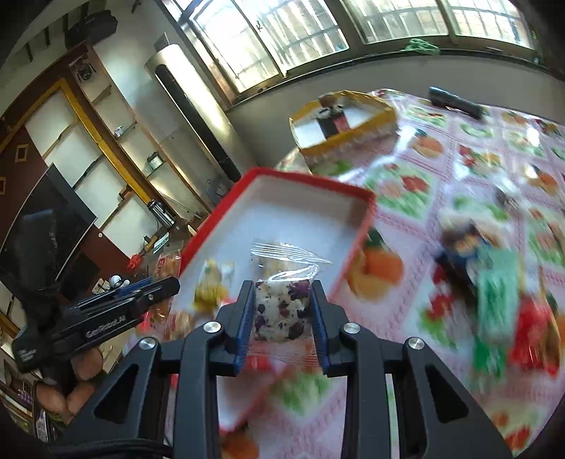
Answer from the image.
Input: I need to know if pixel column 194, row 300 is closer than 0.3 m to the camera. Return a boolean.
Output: True
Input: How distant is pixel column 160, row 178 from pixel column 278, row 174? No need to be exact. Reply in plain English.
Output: Pixel column 278, row 174 and pixel column 160, row 178 sit about 1.87 m from each other.
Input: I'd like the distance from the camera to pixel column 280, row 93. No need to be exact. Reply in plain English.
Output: The depth of pixel column 280, row 93 is 1.39 m.
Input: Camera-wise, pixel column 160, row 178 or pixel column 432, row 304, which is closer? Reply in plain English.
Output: Comparing how far pixel column 160, row 178 and pixel column 432, row 304 are from the camera, the nearer is pixel column 432, row 304.
